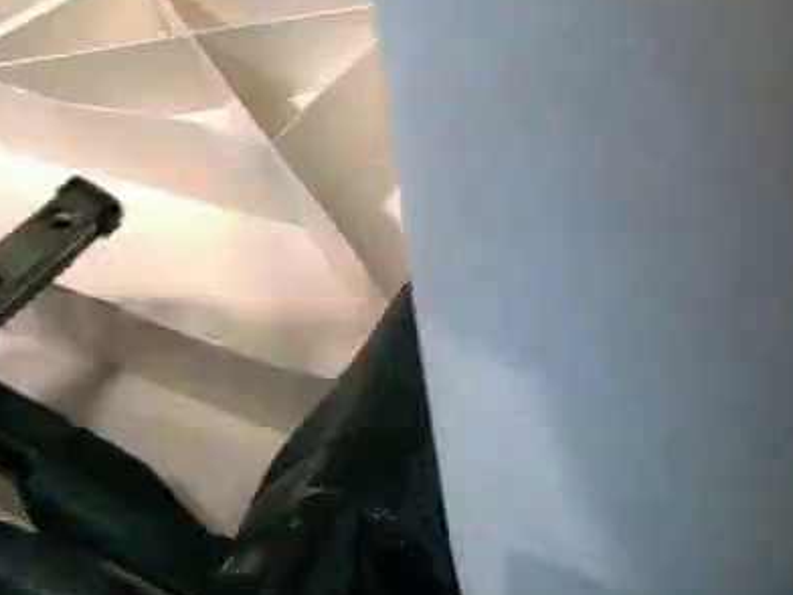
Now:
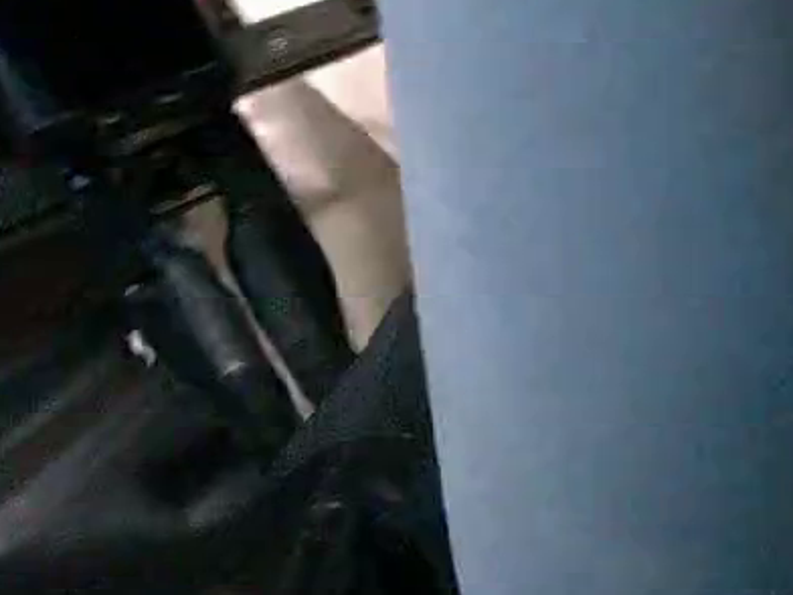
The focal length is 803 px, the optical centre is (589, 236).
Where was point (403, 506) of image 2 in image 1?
on the gripper
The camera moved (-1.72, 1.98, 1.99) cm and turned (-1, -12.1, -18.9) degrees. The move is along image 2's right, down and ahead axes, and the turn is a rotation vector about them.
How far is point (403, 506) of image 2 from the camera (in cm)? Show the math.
Match in image 1: it moves with the camera, so can't triangulate
Depth by eye ≈ 7.1 cm
